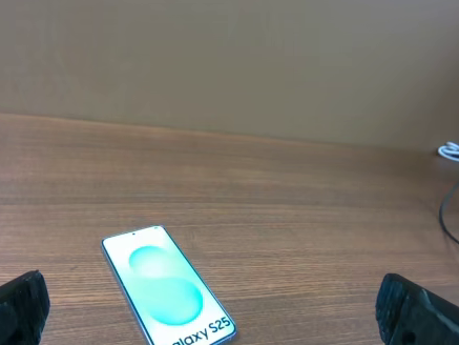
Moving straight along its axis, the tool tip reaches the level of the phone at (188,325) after 4.8 inches.
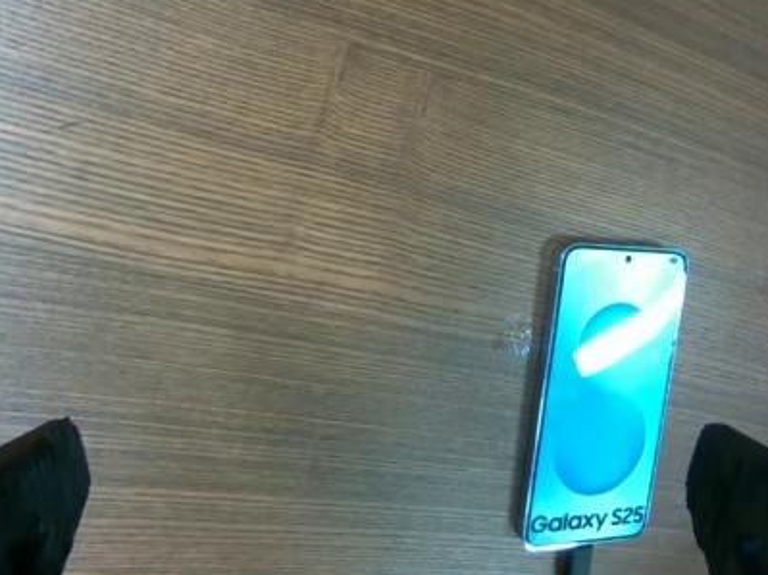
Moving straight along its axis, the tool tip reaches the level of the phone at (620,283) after 6.9 inches.
